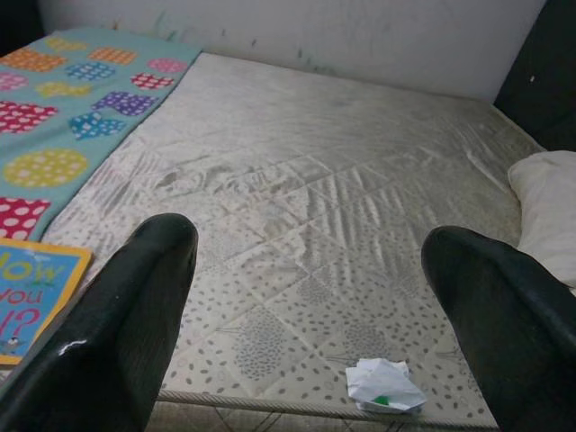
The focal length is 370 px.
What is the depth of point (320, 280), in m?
0.600
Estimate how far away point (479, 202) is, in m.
0.912
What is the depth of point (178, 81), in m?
1.186
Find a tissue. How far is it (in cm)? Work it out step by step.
Pixel: (386, 384)
Edge pixels: (347, 384), (416, 386)
Apparent span = √((416 − 347)² + (386 − 384)²) = 69 px
Real span ≈ 8.2 cm
Depth = focal length × real span / apparent span = 370 × 8.2 / 69 = 44.0 cm
